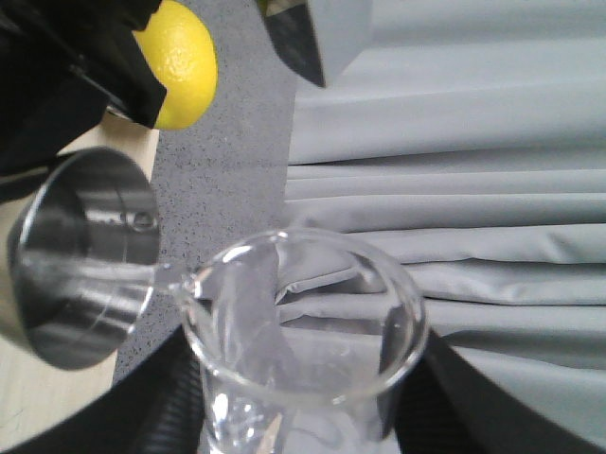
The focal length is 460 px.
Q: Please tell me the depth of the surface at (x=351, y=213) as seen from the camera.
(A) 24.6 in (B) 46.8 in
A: A
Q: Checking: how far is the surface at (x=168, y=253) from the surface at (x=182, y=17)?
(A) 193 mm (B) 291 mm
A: A
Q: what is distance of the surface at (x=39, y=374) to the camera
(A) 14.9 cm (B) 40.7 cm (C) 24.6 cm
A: C
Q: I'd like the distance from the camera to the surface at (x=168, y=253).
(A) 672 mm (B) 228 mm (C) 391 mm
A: C
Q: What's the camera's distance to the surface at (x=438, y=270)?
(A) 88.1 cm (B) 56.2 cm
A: B
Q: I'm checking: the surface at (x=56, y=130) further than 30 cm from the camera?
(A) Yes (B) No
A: B
